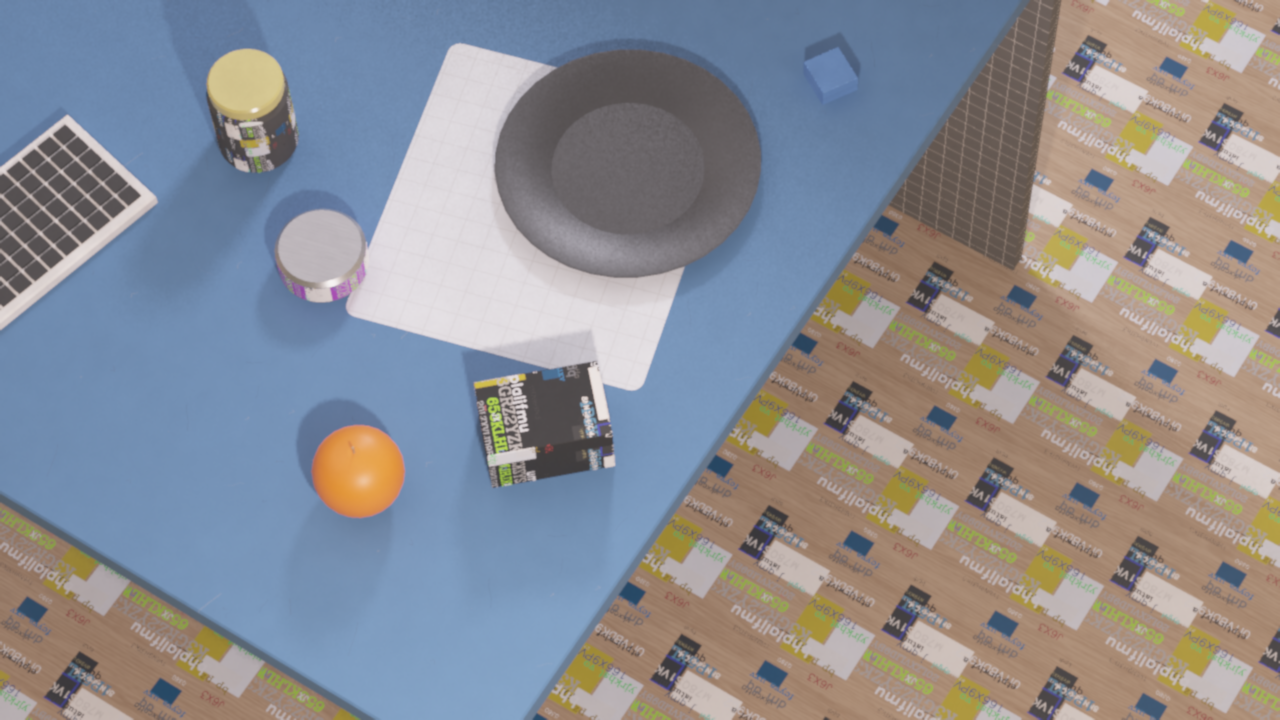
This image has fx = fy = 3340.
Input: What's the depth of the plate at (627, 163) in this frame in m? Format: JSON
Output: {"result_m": 3.15}
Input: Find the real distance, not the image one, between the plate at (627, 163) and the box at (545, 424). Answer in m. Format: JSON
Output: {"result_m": 0.32}
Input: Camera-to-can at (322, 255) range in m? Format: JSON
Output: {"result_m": 3.08}
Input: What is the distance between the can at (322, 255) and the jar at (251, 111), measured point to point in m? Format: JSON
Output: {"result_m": 0.15}
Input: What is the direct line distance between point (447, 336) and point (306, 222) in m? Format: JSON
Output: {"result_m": 0.17}
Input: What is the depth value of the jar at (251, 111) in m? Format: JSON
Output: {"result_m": 3.07}
